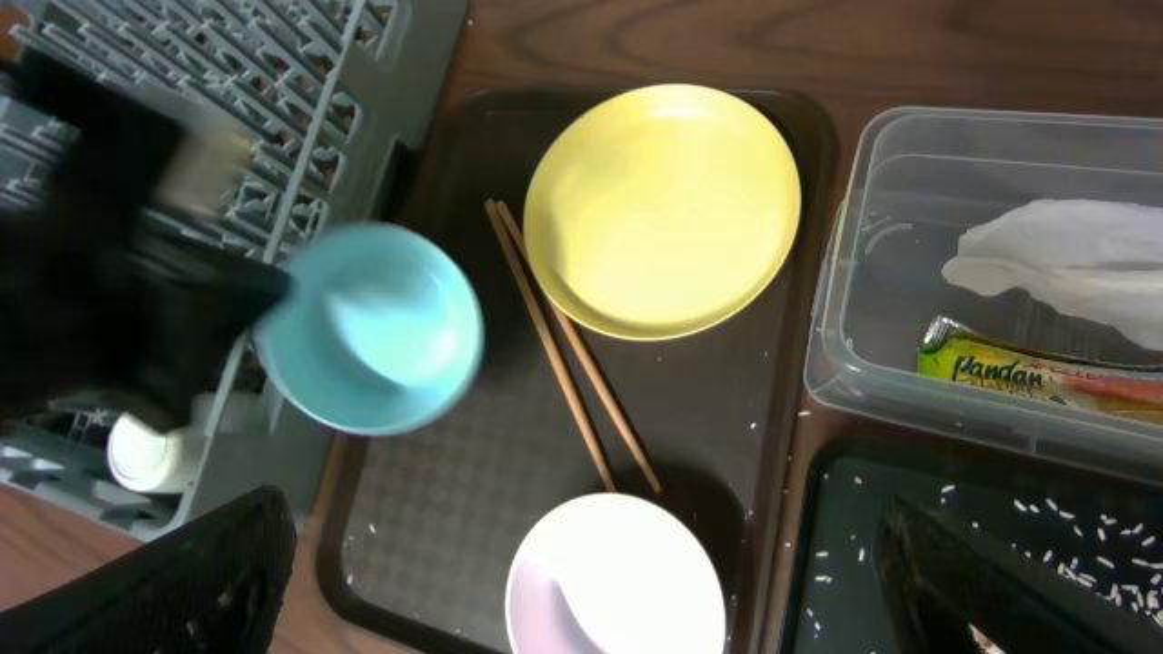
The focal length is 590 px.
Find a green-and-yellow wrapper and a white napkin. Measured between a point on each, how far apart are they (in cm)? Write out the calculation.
Green-and-yellow wrapper: pixel (1038, 364), depth ≈ 30.8 cm
White napkin: pixel (1063, 246), depth ≈ 30.0 cm
Difference in the image plane ≈ 6.2 cm
Depth difference = 30.8 - 30.0 = 0.8 cm
Straight-line distance = √(difference in the image plane² + depth difference²) = √(6.2² + 0.8²) = 6.3 cm
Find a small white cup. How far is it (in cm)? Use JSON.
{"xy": [140, 453], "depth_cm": 36.8}
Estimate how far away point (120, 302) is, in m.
0.225
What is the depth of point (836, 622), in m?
0.315
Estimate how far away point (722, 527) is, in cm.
34.7
